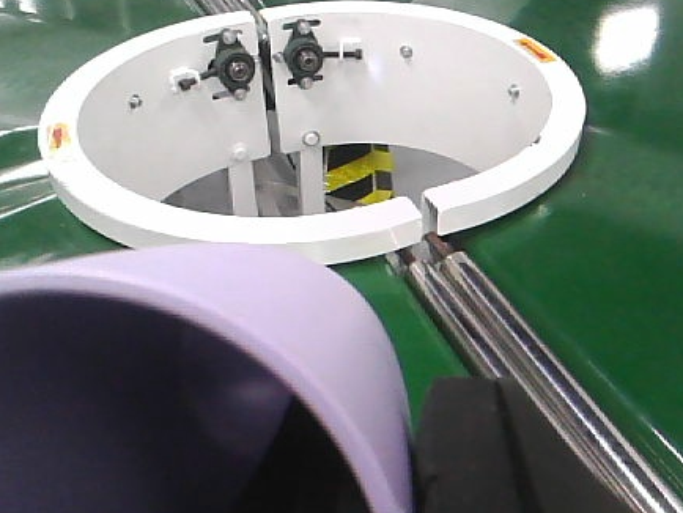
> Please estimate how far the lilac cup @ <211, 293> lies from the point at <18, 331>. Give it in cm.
5.1cm
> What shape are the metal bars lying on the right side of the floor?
They are long, straight and thin, like rods or pipes.
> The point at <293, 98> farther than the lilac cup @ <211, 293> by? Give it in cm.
112.0cm
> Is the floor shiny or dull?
The floor is shiny, with bright light reflecting off it.
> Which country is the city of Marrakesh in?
Marrakesh is in Morocco.
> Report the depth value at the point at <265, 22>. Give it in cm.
114.6cm
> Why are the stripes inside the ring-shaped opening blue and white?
The stripes in the opening aren't blue and white; they are yellow and black.
